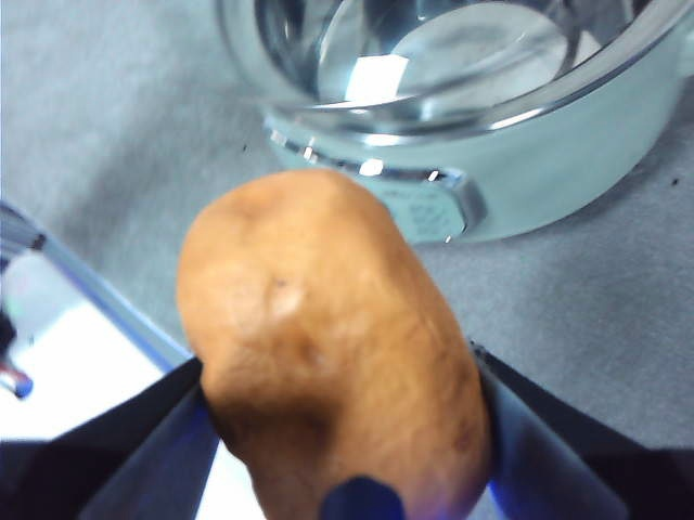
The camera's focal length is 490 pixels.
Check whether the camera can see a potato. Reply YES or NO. YES
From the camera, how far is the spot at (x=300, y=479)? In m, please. 0.086 meters
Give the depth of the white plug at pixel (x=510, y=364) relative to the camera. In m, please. I can't see the white plug here.
